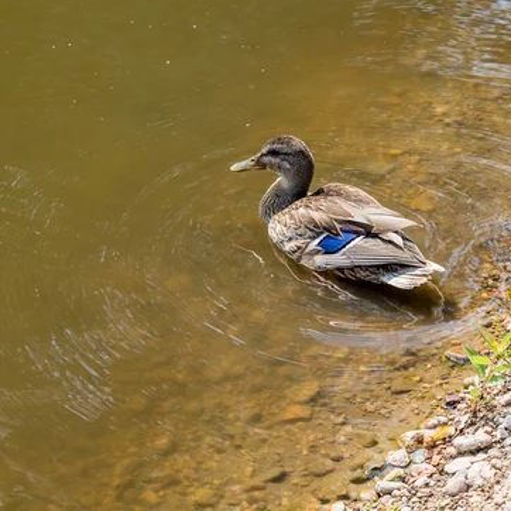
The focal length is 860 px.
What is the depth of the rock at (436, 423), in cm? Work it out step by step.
Endpoints: (420, 428), (448, 418)
Real size ≈ 16.5 cm
Apparent size = √((448 - 420)² + (428 - 418)²) = 30 px
Distance from the camera = focal length · real size / apparent size = 860 · 16.5 / 30 = 473.0 cm
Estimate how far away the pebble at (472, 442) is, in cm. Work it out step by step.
Endpoints: (454, 447), (492, 438)
Real size ≈ 20.5 cm
Apparent size = √((492 - 454)² + (447 - 438)²) = 39 px
Distance from the camera = focal length · real size / apparent size = 860 · 20.5 / 39 = 452.1 cm
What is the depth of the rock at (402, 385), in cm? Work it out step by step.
Endpoints: (390, 388), (418, 383)
Real size ≈ 17.5 cm
Apparent size = √((418 - 390)² + (388 - 383)²) = 28 px
Distance from the camera = focal length · real size / apparent size = 860 · 17.5 / 28 = 537.5 cm
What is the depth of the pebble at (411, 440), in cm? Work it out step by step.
Endpoints: (398, 440), (423, 440)
Real size ≈ 13.4 cm
Apparent size = 423 - 398 = 25 px
Distance from the camera = focal length · real size / apparent size = 860 · 13.4 / 25 = 461.0 cm
